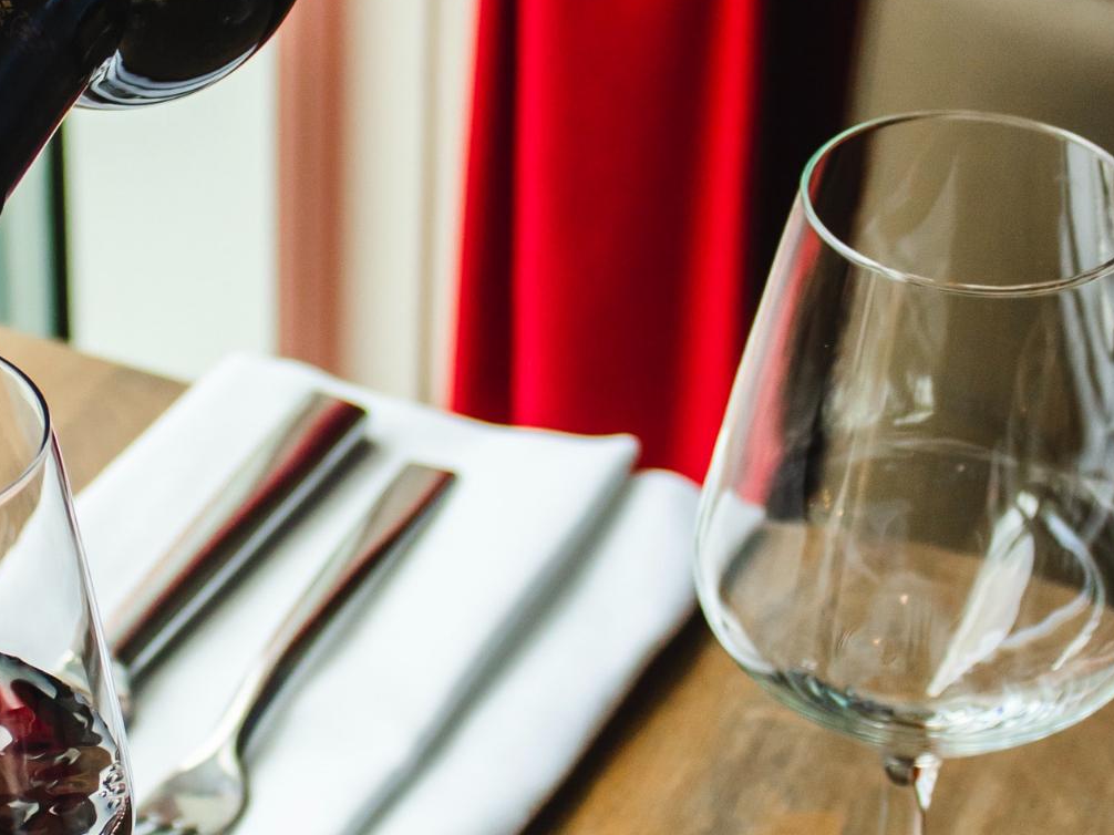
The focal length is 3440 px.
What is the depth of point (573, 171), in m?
1.25
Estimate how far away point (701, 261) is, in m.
1.26
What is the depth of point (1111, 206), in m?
0.71
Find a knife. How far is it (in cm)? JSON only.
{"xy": [234, 529], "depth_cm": 84.3}
